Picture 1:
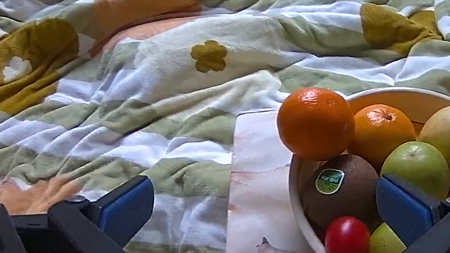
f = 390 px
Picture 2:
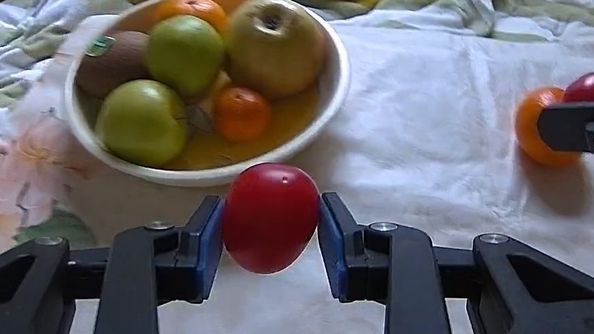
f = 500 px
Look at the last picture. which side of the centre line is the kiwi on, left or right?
left
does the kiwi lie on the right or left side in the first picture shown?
right
